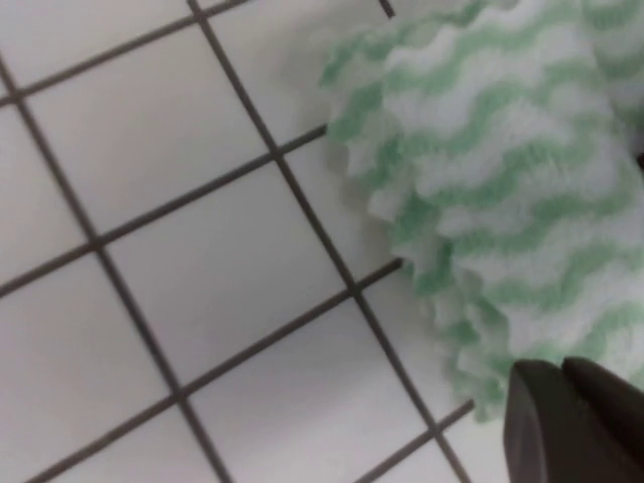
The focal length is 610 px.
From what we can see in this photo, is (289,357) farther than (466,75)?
No

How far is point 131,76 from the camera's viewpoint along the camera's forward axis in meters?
0.155

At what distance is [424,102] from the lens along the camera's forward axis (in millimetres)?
163

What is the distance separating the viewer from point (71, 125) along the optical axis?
149 millimetres

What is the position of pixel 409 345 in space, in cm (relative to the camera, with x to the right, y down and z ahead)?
(2.3, 2.4, 15.6)

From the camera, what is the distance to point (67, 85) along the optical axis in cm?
15.2

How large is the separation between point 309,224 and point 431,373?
4.9cm

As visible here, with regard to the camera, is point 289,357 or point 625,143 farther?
point 625,143

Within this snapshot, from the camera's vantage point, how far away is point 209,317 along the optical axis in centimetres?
14.3

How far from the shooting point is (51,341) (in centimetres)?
13.6

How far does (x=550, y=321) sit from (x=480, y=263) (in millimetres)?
22

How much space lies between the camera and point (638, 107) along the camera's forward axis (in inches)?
6.92

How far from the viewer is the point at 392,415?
15.2 cm

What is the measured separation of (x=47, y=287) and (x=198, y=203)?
39 millimetres

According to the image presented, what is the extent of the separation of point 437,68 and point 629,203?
0.204 ft

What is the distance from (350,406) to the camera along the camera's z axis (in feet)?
0.485

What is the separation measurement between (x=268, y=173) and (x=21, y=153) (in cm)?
5.8

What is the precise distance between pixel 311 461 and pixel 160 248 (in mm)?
62

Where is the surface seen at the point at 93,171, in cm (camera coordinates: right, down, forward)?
(-5.4, -1.9, 14.5)

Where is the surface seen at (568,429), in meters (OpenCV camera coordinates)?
(0.034, 0.024, 0.083)

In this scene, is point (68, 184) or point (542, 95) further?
point (542, 95)
